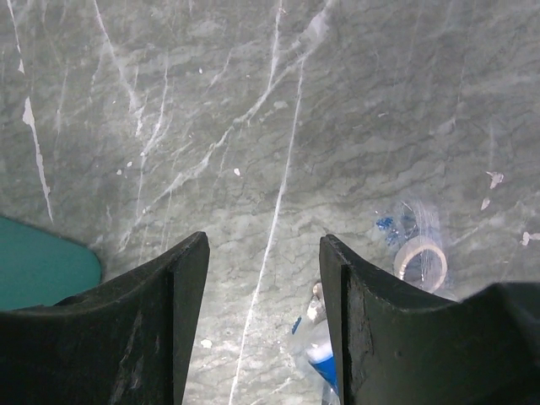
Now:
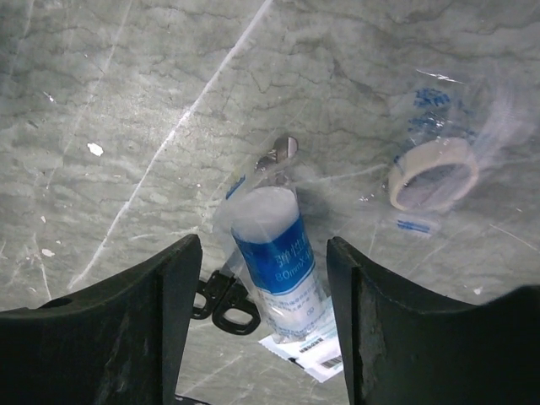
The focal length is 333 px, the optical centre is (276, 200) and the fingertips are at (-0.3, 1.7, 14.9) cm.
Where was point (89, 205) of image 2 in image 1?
[210, 391]
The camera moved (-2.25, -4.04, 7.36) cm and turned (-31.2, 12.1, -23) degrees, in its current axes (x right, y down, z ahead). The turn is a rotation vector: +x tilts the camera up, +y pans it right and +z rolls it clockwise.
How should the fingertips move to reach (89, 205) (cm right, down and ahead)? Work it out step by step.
In image 1: (210, 391)
Lens distortion: small
Without the rotation = (210, 391) rotated by (31.2, -12.1, 23) degrees = (113, 150)
Disparity in y = 150 - 205 = -55 px
Pixels from centre = 150 - 200 = -50 px
Depth = (focal length * move down - pixels from centre * move ahead) / disparity = (333 * (-4.04) - (-50) * 7.36) / (-55) = (-1345.32 - (-368)) / (-55) = -977.32 / (-55) = 17.8 cm
Right of the camera: about -10.1 cm
Down from the camera: about 0.3 cm
Offset = (right, down, depth) - fingertips = (-10.1, 0.3, 17.8) - (-0.3, 1.7, 14.9) = (-9.8, -1.4, 2.9) cm
Is that point where the fingertips would close? no
